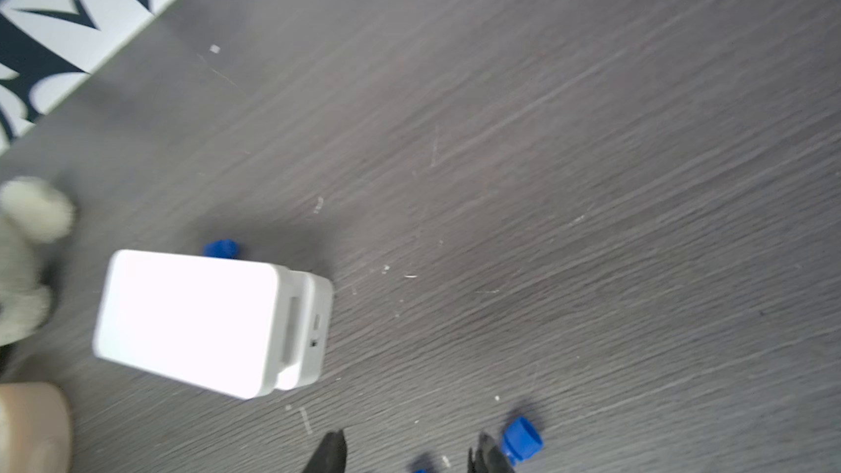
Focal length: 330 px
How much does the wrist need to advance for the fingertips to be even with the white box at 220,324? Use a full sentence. Along the gripper's pointing direction, the white box at 220,324 lies ahead of the fingertips by 3.4 in.
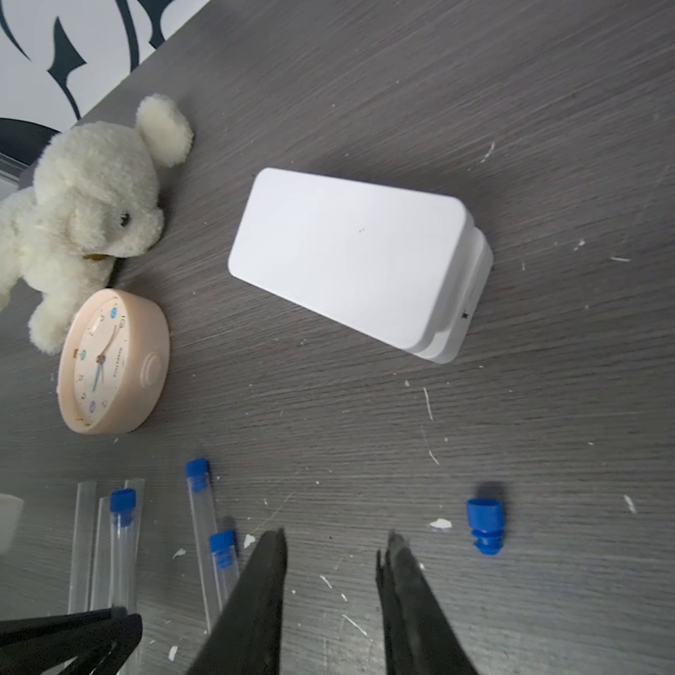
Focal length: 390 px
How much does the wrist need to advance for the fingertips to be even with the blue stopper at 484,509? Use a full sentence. Along the gripper's pointing direction, the blue stopper at 484,509 lies ahead of the fingertips by 2.5 in.
